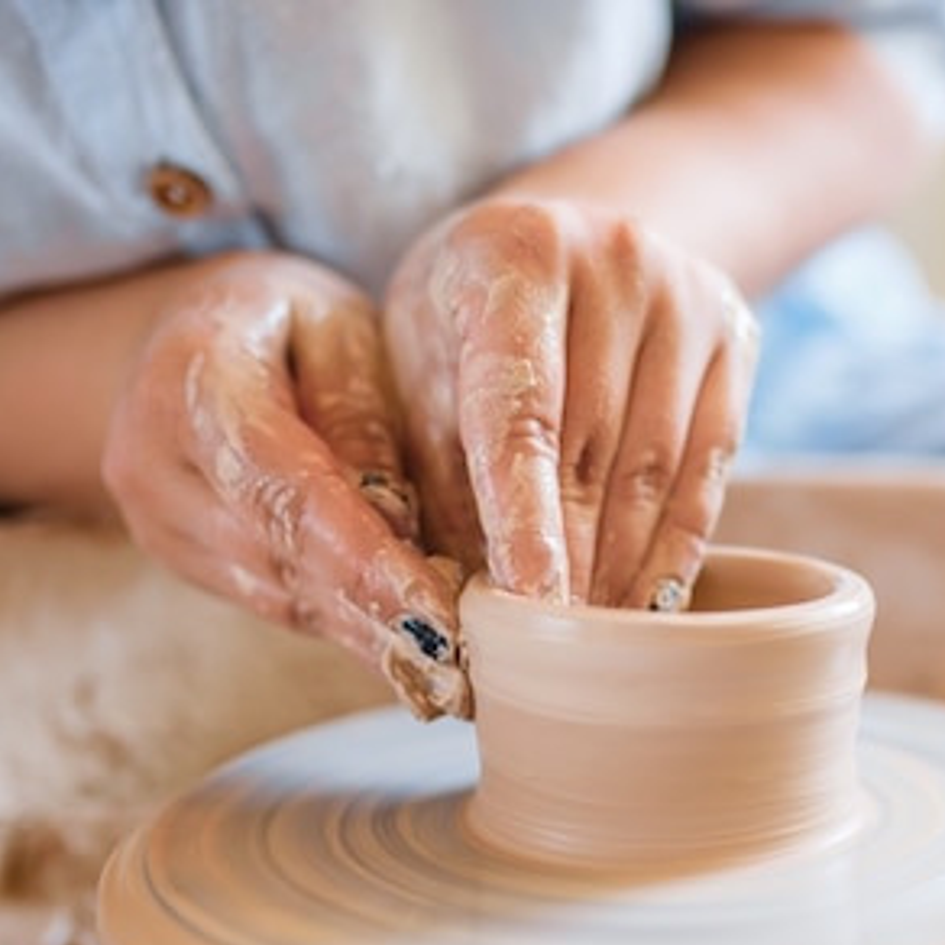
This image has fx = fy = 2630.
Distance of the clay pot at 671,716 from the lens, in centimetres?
Depth: 60.8 centimetres.
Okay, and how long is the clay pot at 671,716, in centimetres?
I make the clay pot at 671,716 about 9.2 centimetres.
